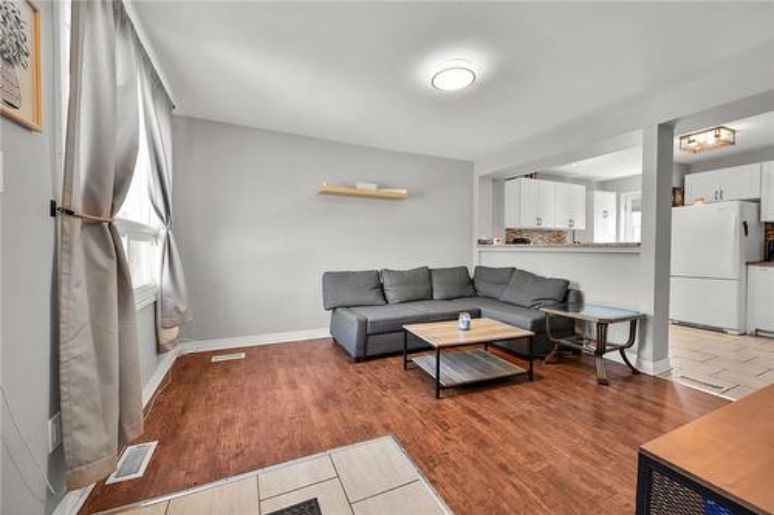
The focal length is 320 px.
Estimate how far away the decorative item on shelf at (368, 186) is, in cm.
392.8
